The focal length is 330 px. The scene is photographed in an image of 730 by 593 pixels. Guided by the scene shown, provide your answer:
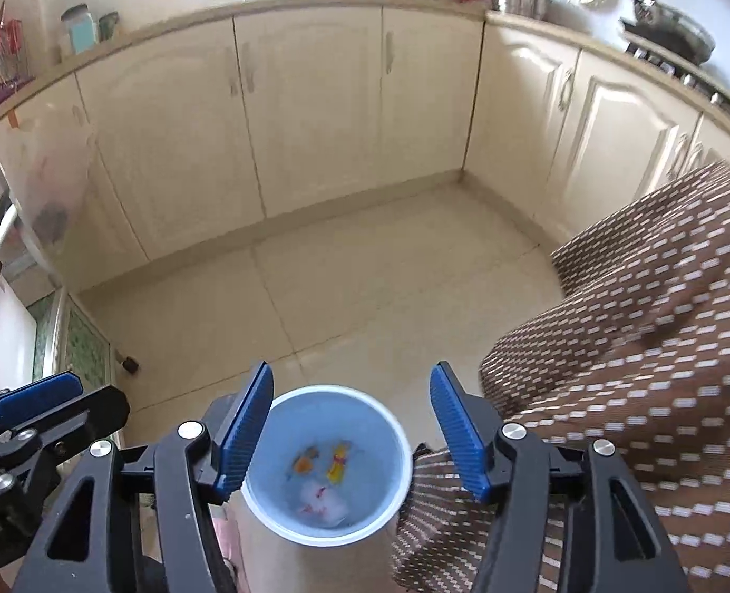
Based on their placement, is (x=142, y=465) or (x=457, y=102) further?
(x=457, y=102)

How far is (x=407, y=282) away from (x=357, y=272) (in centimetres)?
15.6

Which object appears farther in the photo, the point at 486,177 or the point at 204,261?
the point at 486,177

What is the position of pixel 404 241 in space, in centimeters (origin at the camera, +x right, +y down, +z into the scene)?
(13.5, -18.6, 109.5)

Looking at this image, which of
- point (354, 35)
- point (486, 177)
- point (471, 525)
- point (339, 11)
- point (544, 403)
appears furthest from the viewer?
point (486, 177)

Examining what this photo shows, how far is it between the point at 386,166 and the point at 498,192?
46.8 centimetres

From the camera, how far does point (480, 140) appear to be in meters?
1.144

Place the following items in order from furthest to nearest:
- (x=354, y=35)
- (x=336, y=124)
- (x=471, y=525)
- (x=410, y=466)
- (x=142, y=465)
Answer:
(x=336, y=124), (x=354, y=35), (x=410, y=466), (x=471, y=525), (x=142, y=465)

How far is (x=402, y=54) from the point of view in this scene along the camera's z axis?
80.3 centimetres

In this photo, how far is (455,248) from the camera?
108.5cm

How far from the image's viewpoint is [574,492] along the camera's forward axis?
2.32 inches

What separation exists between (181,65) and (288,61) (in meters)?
0.285

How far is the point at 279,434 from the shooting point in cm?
51.0

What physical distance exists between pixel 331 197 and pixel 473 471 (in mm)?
1112

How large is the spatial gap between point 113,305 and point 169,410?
482 mm

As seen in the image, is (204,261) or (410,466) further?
(204,261)

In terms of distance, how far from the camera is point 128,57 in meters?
0.457

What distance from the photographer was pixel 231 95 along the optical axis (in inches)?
26.87

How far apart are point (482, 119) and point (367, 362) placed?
1.005 meters

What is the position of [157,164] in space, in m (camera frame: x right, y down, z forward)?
(-0.565, -0.360, 0.707)

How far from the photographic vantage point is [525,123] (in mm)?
913

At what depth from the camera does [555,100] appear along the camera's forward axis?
2.493 ft

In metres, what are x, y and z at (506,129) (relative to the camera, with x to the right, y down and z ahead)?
(0.528, -0.605, 1.005)
